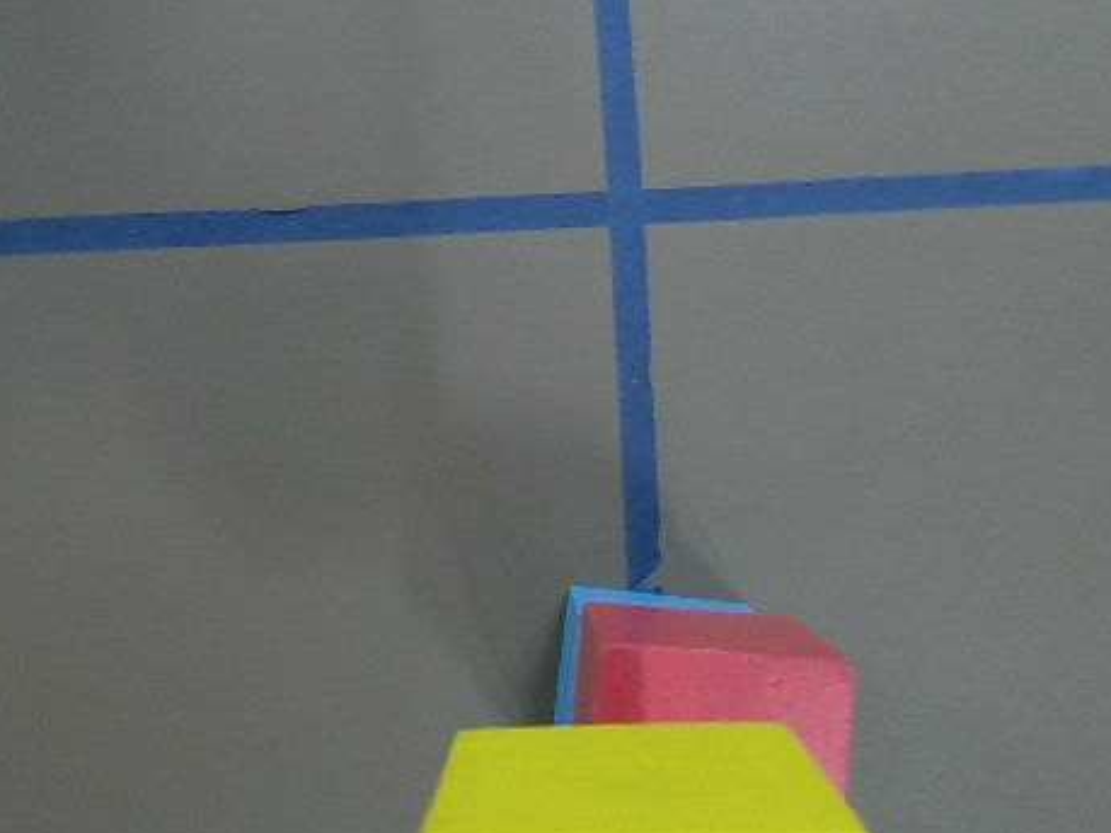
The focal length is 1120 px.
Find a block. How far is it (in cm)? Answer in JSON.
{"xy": [620, 822], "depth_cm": 13.6}
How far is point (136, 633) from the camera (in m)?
0.307
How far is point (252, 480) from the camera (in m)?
0.309
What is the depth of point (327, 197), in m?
0.312
